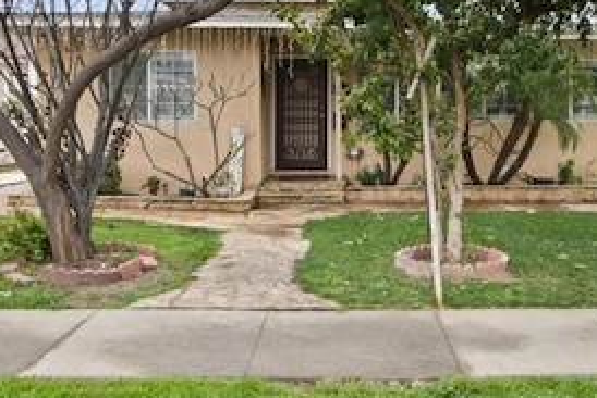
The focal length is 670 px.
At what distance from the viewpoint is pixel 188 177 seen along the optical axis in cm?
1278

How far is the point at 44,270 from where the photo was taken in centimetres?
677

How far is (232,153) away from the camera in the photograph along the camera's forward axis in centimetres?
1203

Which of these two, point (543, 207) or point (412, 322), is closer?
point (412, 322)

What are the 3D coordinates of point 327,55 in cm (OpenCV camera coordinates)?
(32, -149, 682)

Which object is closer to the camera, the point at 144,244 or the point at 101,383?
the point at 101,383

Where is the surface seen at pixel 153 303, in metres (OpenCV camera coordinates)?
(-1.16, 0.83, 5.87)

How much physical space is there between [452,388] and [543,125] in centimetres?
1021

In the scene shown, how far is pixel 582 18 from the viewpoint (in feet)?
27.2

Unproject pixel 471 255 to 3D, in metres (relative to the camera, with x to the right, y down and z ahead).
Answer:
(1.81, 0.57, 6.86)

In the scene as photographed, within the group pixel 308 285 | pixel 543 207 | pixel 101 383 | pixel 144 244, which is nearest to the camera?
pixel 101 383

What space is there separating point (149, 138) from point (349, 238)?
5.68 meters

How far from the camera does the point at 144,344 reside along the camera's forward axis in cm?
484

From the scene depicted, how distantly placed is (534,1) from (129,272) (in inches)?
204

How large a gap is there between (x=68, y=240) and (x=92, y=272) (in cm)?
51

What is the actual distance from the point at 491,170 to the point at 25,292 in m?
8.90

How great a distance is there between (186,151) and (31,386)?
8.97 m

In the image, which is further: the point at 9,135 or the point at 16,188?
the point at 16,188

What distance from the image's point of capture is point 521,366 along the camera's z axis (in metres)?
4.11

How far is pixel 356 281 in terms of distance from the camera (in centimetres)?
634

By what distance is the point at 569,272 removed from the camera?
6.49 m

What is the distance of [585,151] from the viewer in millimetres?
12886

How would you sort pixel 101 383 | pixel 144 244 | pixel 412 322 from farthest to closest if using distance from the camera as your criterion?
1. pixel 144 244
2. pixel 412 322
3. pixel 101 383
